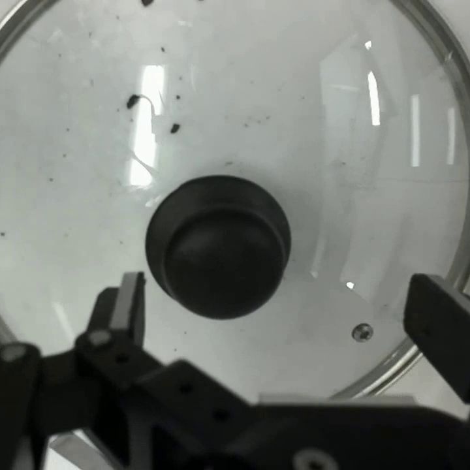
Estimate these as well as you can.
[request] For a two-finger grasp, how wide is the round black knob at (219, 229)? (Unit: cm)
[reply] Roughly 6.4 cm.
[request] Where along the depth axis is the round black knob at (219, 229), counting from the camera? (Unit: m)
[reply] 0.194 m.
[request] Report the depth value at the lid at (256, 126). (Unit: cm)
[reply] Close to 21.7 cm.
